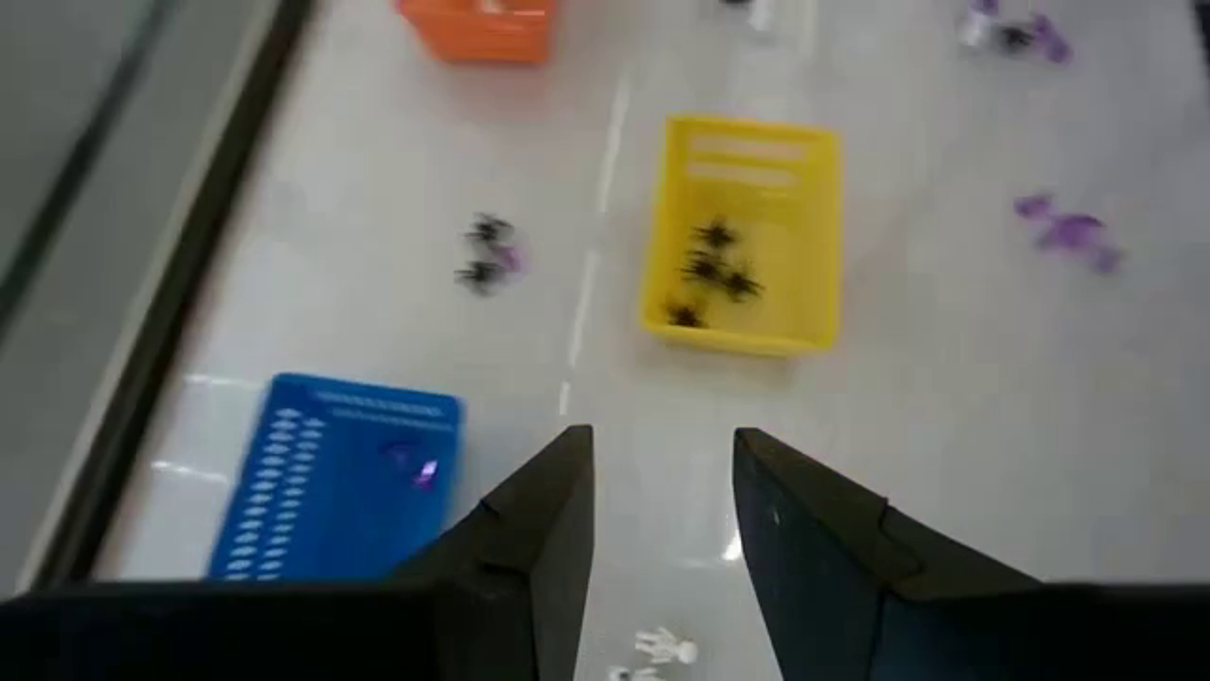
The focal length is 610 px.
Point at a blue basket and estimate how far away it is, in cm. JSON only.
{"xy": [343, 492], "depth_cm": 37.6}
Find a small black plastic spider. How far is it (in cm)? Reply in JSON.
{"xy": [481, 275], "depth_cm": 42.5}
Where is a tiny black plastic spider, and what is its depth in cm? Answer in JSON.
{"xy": [715, 235], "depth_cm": 42.8}
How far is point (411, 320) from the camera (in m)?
0.416
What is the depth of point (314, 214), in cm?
44.5
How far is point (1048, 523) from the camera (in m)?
0.366
